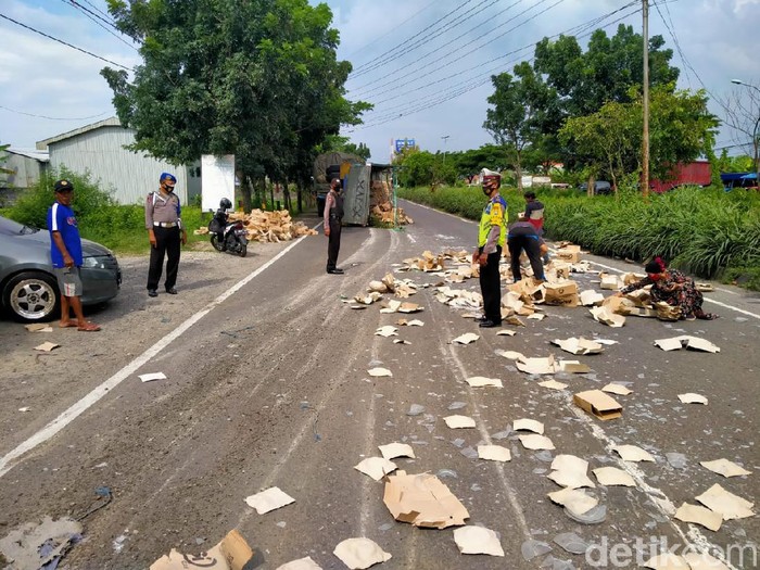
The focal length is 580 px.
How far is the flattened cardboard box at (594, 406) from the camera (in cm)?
427.0
